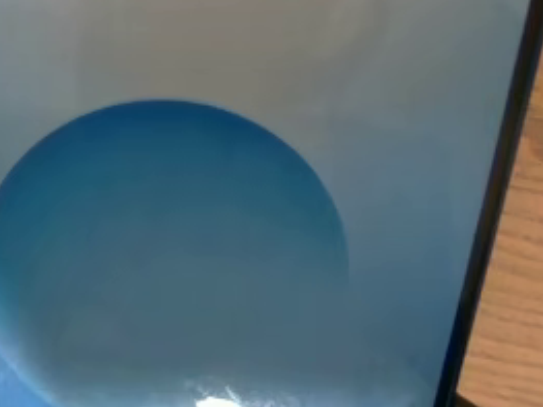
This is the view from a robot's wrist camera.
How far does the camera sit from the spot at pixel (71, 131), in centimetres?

~6.8 cm

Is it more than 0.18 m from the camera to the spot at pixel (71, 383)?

No

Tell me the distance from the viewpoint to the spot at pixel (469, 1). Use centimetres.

~7.0 cm

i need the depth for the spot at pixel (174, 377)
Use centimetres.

~8.0 cm

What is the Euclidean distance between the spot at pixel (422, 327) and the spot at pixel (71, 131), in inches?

~1.8 in

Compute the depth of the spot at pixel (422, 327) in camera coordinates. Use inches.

~3.3 in

